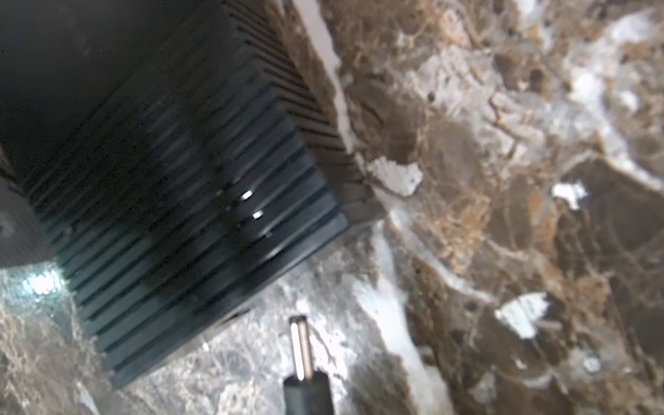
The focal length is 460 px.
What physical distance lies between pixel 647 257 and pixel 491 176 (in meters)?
0.033

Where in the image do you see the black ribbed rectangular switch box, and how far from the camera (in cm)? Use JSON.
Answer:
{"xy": [127, 109], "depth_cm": 9.5}

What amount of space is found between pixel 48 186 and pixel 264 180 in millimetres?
55

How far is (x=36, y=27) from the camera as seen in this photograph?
0.102m

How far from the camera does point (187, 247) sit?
91mm

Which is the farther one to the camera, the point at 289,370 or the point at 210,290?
the point at 289,370

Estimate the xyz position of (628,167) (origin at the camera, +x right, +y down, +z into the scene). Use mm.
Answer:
(58, -7, 92)

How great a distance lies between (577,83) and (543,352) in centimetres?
5.3

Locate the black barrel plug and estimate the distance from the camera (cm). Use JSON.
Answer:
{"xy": [307, 379], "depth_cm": 7.5}

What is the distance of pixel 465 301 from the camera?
102 mm

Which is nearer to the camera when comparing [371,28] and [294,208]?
[294,208]

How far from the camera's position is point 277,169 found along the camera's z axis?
0.085 metres

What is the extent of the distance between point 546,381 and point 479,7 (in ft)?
0.248

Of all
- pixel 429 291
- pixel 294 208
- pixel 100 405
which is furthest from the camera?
pixel 100 405

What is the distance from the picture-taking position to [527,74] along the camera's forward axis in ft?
0.316

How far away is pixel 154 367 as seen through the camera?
0.314 ft

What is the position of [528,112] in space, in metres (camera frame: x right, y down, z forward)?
(0.041, -0.018, 0.097)

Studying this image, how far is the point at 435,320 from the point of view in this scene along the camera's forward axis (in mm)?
105

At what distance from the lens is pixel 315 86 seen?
0.362 ft
